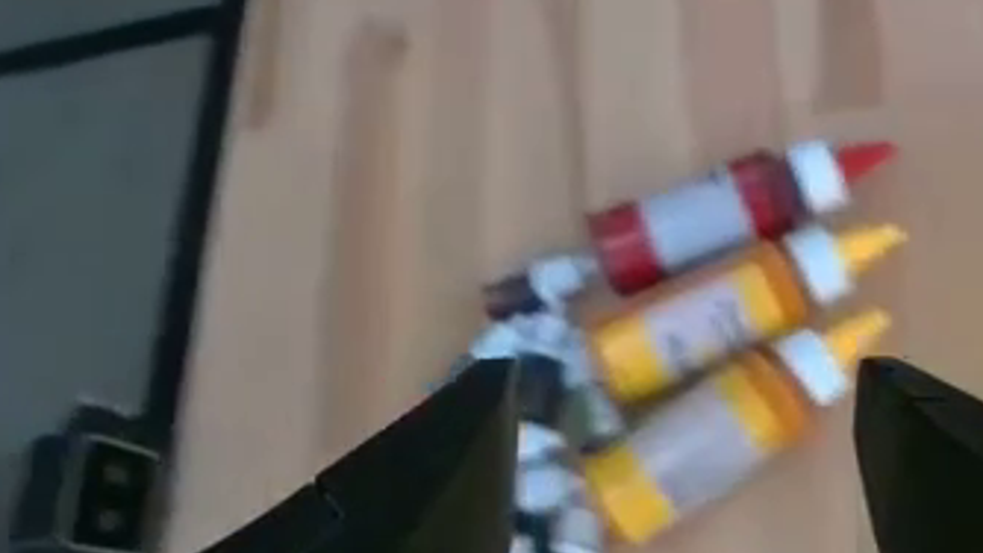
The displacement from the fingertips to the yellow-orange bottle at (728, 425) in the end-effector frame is 2.7 cm to the right, 11.4 cm down and 18.5 cm forward.
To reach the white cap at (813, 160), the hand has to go right.
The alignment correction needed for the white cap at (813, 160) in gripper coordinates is 6.4 cm to the right and 4.0 cm down.
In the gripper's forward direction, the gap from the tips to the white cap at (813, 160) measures 25.2 cm.
